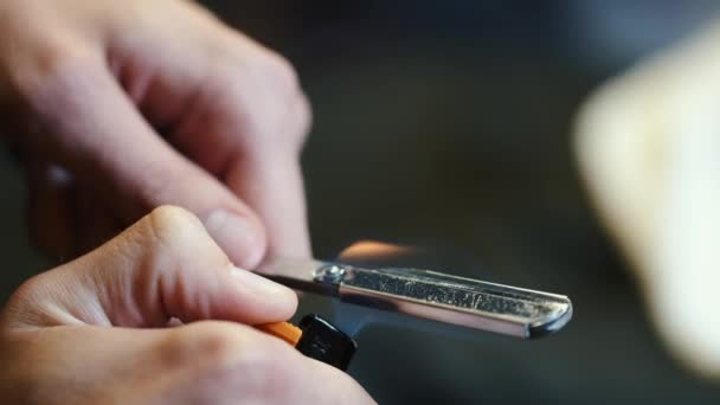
Estimate depth: the small flame at (374, 252). Use m. No need to be exact. Return JSON. -> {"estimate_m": 0.27}
